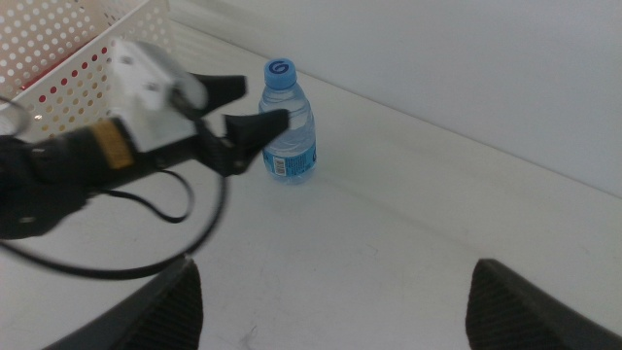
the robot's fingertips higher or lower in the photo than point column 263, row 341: Higher.
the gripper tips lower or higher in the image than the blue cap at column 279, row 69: Lower.
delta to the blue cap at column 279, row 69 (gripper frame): Left: 4.1 cm, up: 1.5 cm and forward: 36.1 cm.
